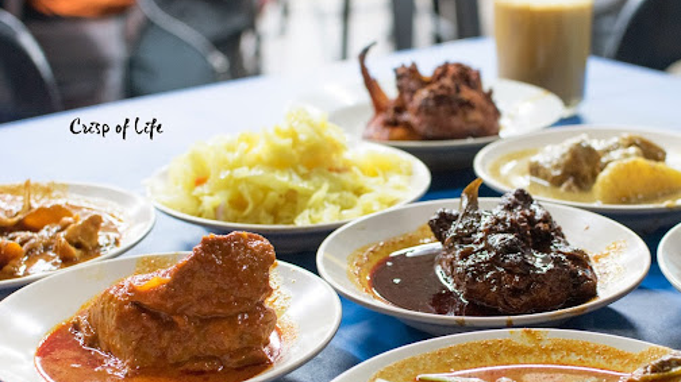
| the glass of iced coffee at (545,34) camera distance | 1005 mm |
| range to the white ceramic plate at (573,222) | 709 mm |
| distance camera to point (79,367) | 579 mm |
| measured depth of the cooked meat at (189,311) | 580 mm |
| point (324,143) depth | 789 mm |
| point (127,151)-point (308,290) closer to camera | Point (308,290) |
